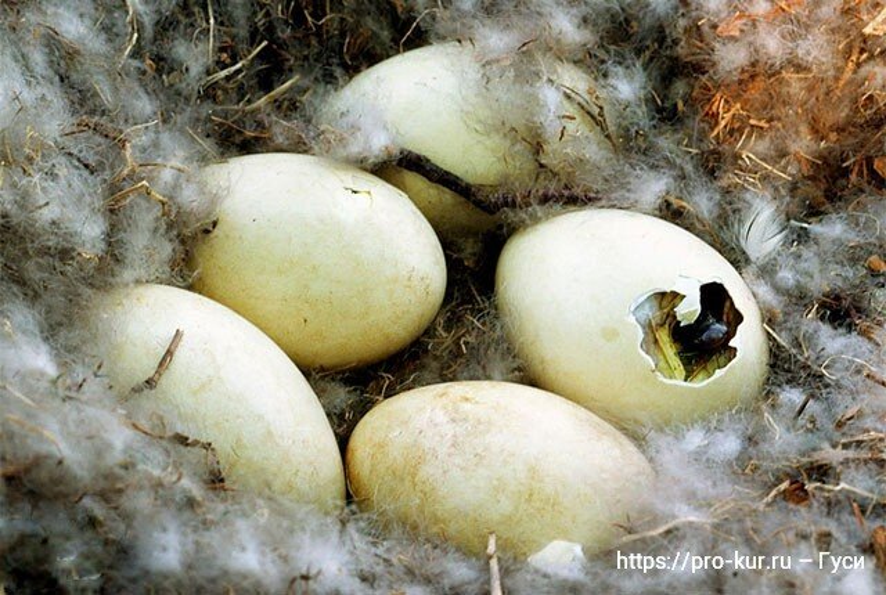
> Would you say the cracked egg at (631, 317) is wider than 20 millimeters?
yes
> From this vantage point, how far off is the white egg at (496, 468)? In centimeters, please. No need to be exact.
I'd estimate 46 centimeters.
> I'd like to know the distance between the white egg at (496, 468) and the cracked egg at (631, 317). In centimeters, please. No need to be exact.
Around 7 centimeters.
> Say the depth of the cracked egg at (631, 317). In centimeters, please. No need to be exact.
It's 49 centimeters away.
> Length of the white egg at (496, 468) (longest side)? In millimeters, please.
It's about 77 millimeters long.
